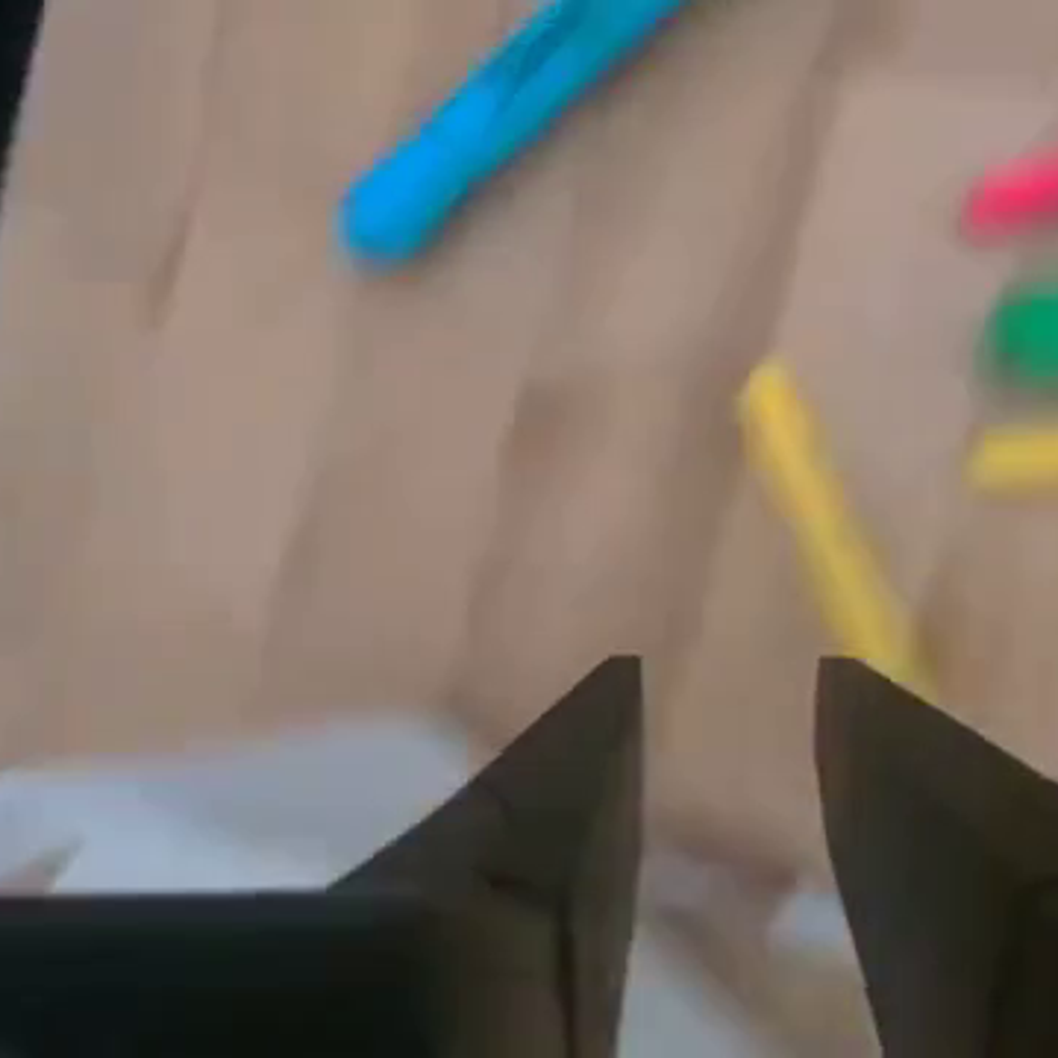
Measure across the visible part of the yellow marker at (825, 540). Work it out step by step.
Real span ≈ 1.4 cm
Edge pixels: (796, 554), (863, 523)
Span in the image = √((863 - 796)² + (554 - 523)²) = 74 px
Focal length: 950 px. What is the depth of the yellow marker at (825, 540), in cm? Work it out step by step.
Depth = focal length × real span / span in the image = 950 × 1.4 / 74 = 18.0 cm
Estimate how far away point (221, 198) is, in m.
0.224
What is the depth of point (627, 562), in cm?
20.0
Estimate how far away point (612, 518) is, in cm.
20.1
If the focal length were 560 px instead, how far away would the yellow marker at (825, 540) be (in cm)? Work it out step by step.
Depth = focal length × real span / span in the image = 560 × 1.4 / 74 = 10.6 cm
